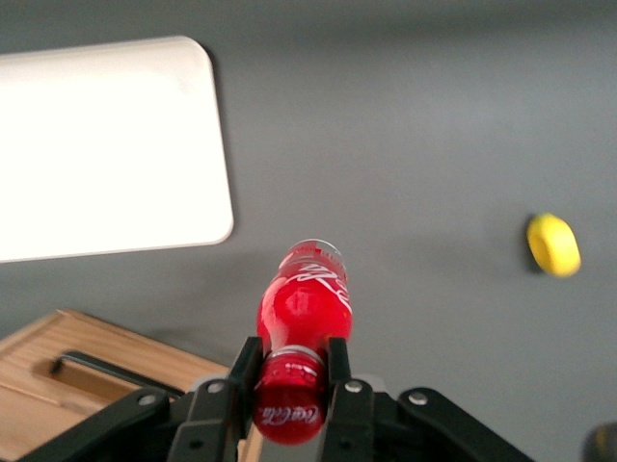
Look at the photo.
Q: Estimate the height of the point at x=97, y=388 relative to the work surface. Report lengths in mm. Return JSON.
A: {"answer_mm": 122}
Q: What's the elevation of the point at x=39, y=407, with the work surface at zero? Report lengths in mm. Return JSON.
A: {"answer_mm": 165}
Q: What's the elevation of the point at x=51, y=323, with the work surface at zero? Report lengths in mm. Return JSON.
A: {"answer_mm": 31}
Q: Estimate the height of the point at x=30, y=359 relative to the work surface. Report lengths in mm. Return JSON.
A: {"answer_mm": 108}
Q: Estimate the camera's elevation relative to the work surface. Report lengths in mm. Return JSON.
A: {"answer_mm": 518}
